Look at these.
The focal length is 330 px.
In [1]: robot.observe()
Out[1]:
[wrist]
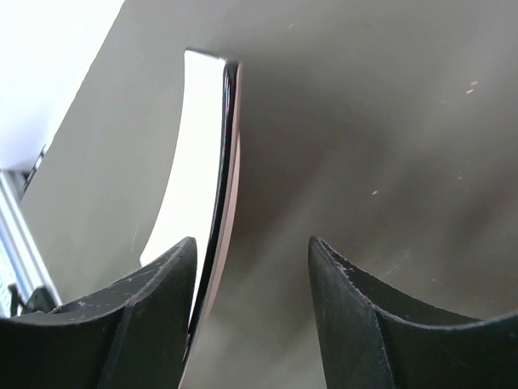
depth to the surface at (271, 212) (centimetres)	27.0
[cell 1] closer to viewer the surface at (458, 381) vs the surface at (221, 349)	surface at (458, 381)
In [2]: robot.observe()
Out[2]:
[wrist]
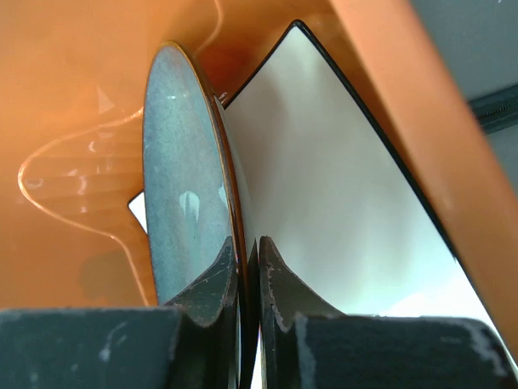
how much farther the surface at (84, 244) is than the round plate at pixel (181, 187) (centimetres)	4.3
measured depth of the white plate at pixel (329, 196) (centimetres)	17.8
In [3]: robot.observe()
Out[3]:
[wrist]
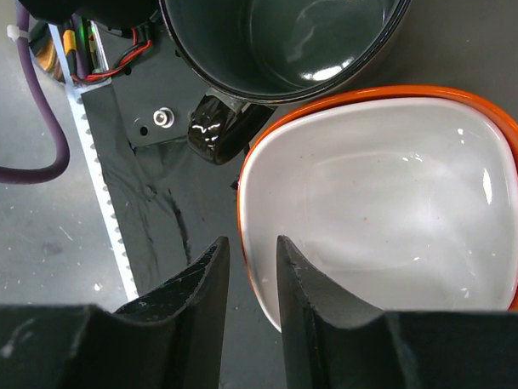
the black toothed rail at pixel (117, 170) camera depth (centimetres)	24.5
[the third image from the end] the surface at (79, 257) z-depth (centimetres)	40.9
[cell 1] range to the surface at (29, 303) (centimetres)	44.8
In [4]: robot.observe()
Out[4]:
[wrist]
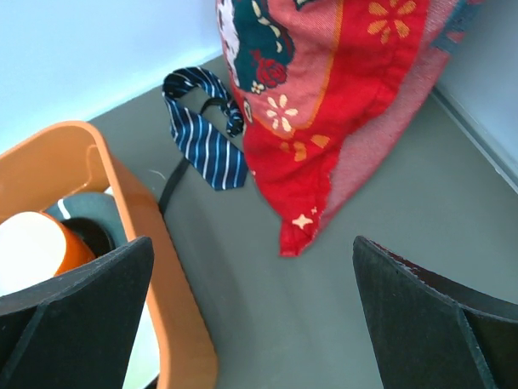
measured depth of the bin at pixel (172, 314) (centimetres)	30.6
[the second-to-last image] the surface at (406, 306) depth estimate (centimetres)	15.3
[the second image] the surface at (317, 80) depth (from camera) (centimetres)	17.5
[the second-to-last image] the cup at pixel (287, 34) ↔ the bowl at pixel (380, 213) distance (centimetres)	11.1
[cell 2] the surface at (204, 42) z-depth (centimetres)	20.0
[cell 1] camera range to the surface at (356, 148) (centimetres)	23.7
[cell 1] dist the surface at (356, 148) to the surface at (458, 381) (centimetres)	20.5
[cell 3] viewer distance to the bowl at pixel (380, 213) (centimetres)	16.1
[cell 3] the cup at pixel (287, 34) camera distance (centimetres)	18.7
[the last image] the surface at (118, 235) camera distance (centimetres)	46.0
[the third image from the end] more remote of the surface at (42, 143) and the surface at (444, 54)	surface at (42, 143)
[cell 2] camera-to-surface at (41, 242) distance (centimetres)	24.3
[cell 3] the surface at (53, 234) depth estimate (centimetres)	27.9
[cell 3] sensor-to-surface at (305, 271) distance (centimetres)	10.1
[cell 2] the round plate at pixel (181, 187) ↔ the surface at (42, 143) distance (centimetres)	10.4
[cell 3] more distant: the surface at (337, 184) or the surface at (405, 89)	surface at (337, 184)
